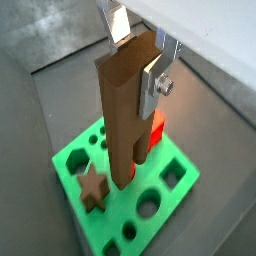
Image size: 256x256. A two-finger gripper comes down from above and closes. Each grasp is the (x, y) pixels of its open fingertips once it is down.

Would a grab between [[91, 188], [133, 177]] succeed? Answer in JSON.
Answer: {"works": false, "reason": "finger_hits_object"}

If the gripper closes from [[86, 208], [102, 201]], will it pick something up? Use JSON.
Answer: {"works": false, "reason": "too_narrow"}

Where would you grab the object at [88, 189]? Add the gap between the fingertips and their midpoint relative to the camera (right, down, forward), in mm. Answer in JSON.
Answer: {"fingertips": [[76, 204], [112, 177]], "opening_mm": 75, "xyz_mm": [-56, 87, 294]}

